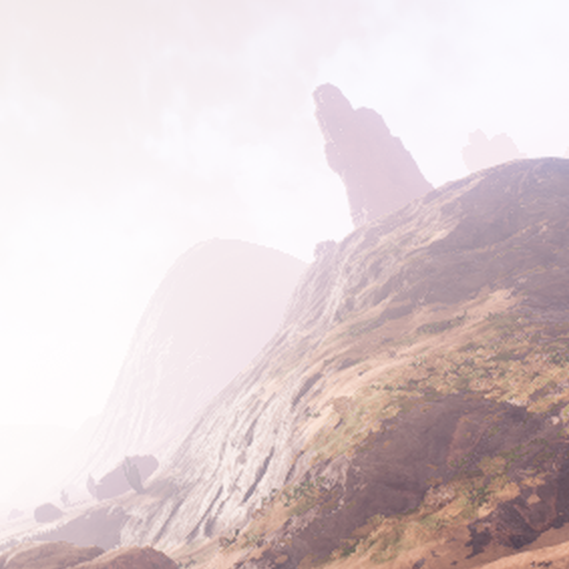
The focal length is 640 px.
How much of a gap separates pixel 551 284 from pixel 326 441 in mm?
25280

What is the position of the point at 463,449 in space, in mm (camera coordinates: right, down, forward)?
(7066, 6723, 30155)

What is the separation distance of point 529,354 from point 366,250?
39681 millimetres

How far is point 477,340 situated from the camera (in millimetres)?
41016

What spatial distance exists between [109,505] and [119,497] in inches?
183

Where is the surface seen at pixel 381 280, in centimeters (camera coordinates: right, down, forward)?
(837, -69, 6404)

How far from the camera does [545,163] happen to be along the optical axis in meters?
70.4

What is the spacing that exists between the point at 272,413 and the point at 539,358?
21.5 metres

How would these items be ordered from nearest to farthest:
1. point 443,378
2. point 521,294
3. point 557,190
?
point 443,378
point 521,294
point 557,190

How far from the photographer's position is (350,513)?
28.6 m

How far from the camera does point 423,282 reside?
5848 centimetres

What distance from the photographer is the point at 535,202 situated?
2555 inches

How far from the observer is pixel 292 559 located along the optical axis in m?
27.1

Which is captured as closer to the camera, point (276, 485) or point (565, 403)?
point (565, 403)

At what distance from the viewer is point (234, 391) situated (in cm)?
7509

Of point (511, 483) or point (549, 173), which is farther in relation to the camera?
point (549, 173)

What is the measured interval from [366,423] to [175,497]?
34710mm

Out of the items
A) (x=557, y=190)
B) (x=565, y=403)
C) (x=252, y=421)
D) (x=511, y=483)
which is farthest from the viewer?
(x=557, y=190)

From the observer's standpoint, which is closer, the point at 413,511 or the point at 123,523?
the point at 413,511

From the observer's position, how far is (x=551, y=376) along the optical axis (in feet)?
109

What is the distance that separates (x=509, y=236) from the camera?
206 feet

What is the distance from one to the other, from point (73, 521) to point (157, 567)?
45695 millimetres

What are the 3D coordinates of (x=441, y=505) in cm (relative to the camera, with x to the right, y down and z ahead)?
(550, 816, 2715)
